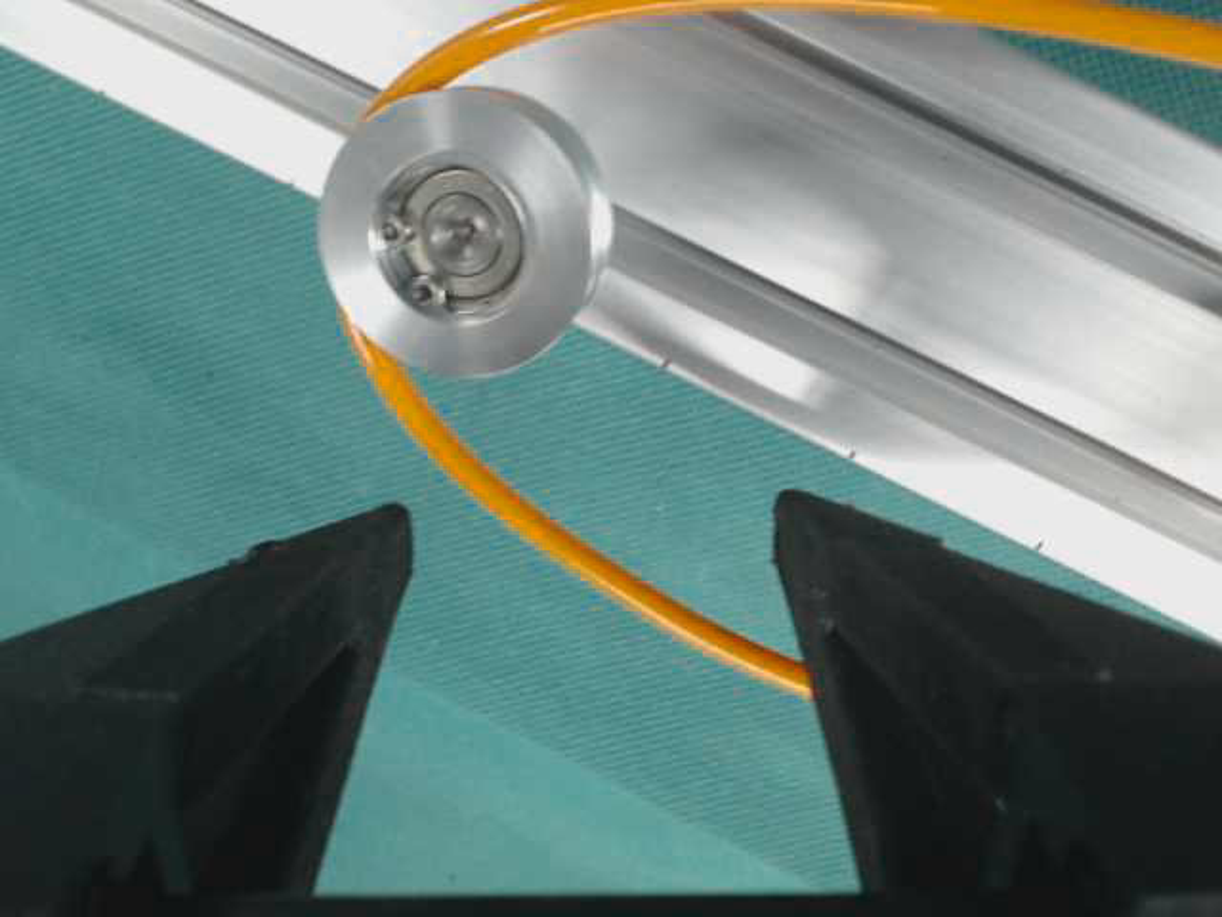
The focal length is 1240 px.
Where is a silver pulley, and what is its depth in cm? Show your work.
Location: (464, 218)
Edges: (379, 342), (547, 110)
Apparent span = sqrt((547 - 379)^2 + (342 - 110)^2) = 286 px
Physical span ≈ 3.3 cm
Distance = focal length * physical span / apparent span = 1240 * 3.3 / 286 = 14.3 cm
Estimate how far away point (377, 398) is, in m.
0.214
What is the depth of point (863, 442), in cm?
17.7
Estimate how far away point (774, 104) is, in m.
0.162
